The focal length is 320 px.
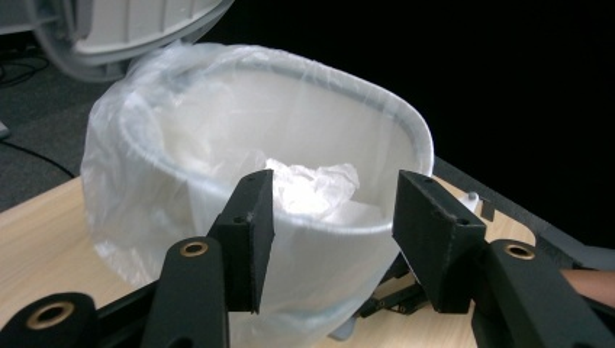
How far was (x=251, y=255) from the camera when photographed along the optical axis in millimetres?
75

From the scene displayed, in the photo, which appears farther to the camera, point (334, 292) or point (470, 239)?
point (334, 292)

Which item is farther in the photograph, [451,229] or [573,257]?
[573,257]

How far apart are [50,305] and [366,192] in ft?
0.930

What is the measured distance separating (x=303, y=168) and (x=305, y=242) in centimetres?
17.2

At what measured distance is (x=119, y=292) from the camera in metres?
0.347

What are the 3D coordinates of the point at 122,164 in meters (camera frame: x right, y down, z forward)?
(-0.105, -0.006, 0.177)

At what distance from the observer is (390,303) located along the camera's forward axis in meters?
0.329

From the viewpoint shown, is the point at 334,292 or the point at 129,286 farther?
the point at 129,286

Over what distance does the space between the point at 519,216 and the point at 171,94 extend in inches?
67.33

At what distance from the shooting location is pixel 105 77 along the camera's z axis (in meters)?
0.196

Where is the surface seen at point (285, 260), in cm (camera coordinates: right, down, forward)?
(-1.2, 4.6, 16.7)

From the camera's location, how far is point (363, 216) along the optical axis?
0.300 m

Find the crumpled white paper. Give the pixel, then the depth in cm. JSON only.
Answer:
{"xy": [319, 190], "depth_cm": 31.6}

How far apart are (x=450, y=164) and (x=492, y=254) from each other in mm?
1598

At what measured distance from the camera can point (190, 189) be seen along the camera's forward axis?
0.163 metres

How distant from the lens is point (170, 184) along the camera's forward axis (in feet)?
0.554

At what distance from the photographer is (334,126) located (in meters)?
0.310
